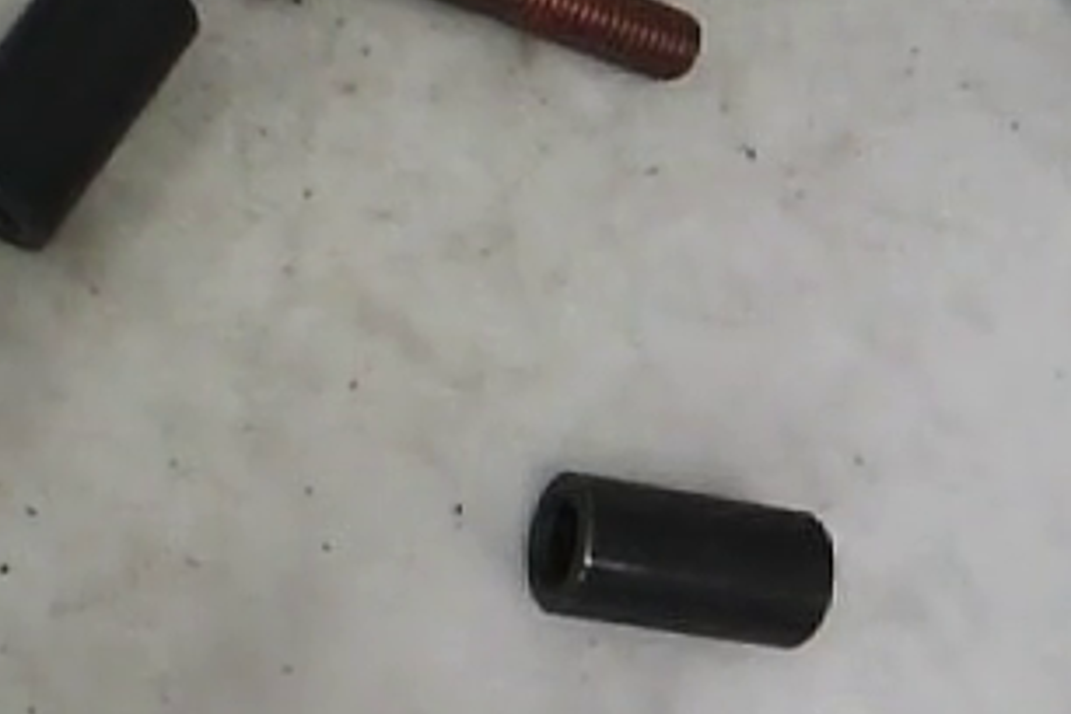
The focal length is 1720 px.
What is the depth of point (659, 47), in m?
0.224
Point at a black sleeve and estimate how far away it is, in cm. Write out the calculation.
Pixel: (680, 561)
Edge pixels: (531, 538), (832, 584)
Apparent span = √((832 − 531)² + (584 − 538)²) = 304 px
Physical span ≈ 3.7 cm
Depth = focal length × physical span / apparent span = 1720 × 3.7 / 304 = 20.9 cm
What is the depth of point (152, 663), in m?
0.202
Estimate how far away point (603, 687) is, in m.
0.217
